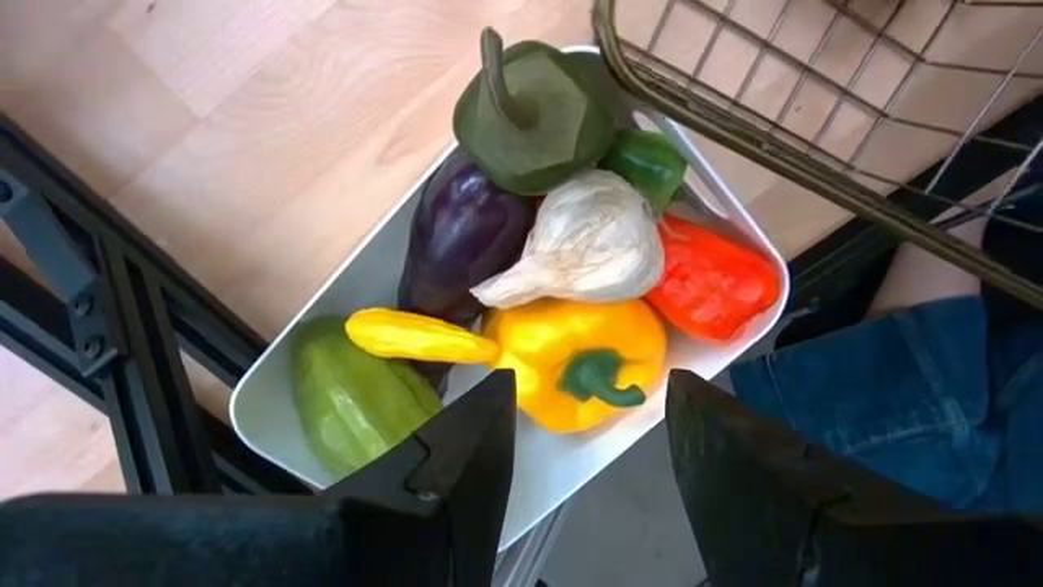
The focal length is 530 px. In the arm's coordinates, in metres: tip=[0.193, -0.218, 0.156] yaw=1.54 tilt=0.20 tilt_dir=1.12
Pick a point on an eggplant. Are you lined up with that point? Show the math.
Eggplant: pixel (457, 229)
Going straight down, the gripper lands at: (507, 246)
Error right in the image ≈ -0.017 m
Error up in the image ≈ 0.006 m
Image right, in the arm's axes = (cos(yaw), sin(yaw)) = (cos(1.54), sin(1.54)) = (0.031, 1.000)
Image up, in the arm's axes = (-sin(yaw), cos(yaw)) = (-1.000, 0.031)
Move = error right · image right + error up · image up = -0.017 · (0.031, 1.000) + 0.006 · (-1.000, 0.031) = (-0.007, -0.017) m
Target = tip + move = (0.193, -0.218) + (-0.007, -0.017) = (0.186, -0.235) m
Distance to move = √((-0.007)² + (-0.017)²) = 0.018 m
Lined up (within 0.02 m)? 0.018 < 0.02, so yes
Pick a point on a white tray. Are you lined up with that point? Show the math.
White tray: pixel (294, 428)
Going straight down, the gripper lands at: (507, 246)
Error right in the image ≈ -0.091 m
Error up in the image ≈ -0.077 m
Image right, in the arm's axes = (cos(yaw), sin(yaw)) = (cos(1.54), sin(1.54)) = (0.031, 1.000)
Image up, in the arm's axes = (-sin(yaw), cos(yaw)) = (-1.000, 0.031)
Move = error right · image right + error up · image up = -0.091 · (0.031, 1.000) + (-0.077) · (-1.000, 0.031) = (0.074, -0.093) m
Target = tip + move = (0.193, -0.218) + (0.074, -0.093) = (0.267, -0.311) m
Distance to move = √(0.074² + (-0.093)²) = 0.119 m
Lined up (within 0.02 m)? 0.119 ≥ 0.02, so no
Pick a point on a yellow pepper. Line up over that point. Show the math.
Yellow pepper: pixel (580, 362)
Going straight down, the gripper lands at: (507, 246)
Error right in the image ≈ 0.027 m
Error up in the image ≈ -0.048 m
Image right, in the arm's axes = (cos(yaw), sin(yaw)) = (cos(1.54), sin(1.54)) = (0.031, 1.000)
Image up, in the arm's axes = (-sin(yaw), cos(yaw)) = (-1.000, 0.031)
Move = error right · image right + error up · image up = 0.027 · (0.031, 1.000) + (-0.048) · (-1.000, 0.031) = (0.049, 0.026) m
Target = tip + move = (0.193, -0.218) + (0.049, 0.026) = (0.242, -0.192) m
Distance to move = √(0.049² + 0.026²) = 0.055 m
Lined up already (within 0.02 m)? 0.055 ≥ 0.02, so no
